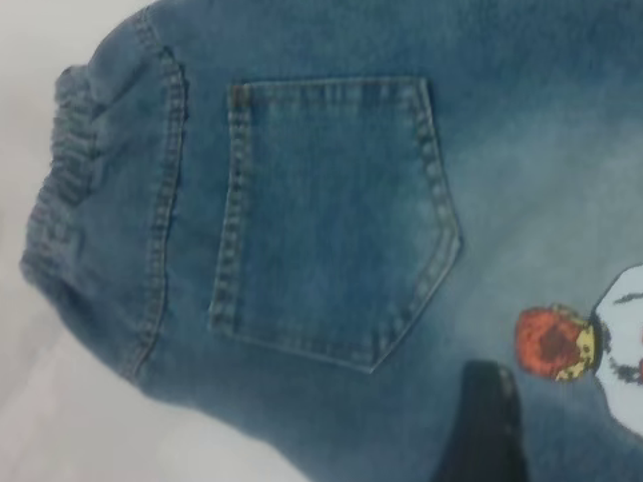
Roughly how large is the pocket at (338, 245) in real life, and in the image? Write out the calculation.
Actual size ≈ 12.4 cm
Endpoints: (327, 362), (354, 77)
Apparent size = √((354 − 327)² + (362 − 77)²) = 286 px
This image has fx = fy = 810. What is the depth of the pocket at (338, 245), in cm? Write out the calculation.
Depth = focal length × actual size ÷ apparent size = 810 × 12.4 ÷ 286 = 35.1 cm
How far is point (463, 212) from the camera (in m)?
0.316
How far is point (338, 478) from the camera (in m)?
0.345
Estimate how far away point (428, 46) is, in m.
0.330
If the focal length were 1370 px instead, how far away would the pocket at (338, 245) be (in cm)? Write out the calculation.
Depth = focal length × actual size ÷ apparent size = 1370 × 12.4 ÷ 286 = 59.4 cm
